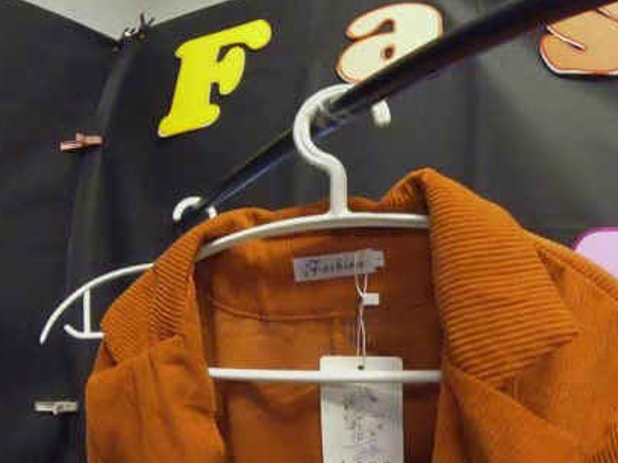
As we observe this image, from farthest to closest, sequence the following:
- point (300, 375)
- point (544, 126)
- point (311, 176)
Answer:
point (311, 176) > point (544, 126) > point (300, 375)

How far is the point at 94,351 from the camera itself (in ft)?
3.466

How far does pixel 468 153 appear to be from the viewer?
767mm

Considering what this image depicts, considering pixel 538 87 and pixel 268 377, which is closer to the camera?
pixel 268 377

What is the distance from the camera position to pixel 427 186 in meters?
0.237

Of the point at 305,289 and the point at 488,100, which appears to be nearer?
the point at 305,289

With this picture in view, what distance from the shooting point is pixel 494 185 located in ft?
2.405

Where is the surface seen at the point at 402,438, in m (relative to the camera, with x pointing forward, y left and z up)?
(0.247, -0.049, -0.133)

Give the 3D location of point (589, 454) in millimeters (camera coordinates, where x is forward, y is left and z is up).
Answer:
(185, -136, -125)

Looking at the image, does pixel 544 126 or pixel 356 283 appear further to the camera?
pixel 544 126

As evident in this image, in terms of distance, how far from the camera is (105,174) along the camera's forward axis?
3.663ft

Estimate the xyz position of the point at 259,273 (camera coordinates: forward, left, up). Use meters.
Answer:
(0.295, 0.031, -0.028)

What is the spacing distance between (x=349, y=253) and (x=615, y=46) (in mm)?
785

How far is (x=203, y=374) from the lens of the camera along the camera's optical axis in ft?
0.882

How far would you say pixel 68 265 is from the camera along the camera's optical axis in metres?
1.064

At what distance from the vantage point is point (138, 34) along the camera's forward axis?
1.242m

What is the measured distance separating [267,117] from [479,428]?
87.0 centimetres

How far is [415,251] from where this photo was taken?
256mm

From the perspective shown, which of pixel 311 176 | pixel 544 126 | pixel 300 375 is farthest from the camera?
pixel 311 176

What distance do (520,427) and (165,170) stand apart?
989 mm

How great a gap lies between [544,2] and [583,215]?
0.610 meters

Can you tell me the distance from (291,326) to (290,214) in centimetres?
7.6

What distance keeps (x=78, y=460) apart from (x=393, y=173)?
1010 mm
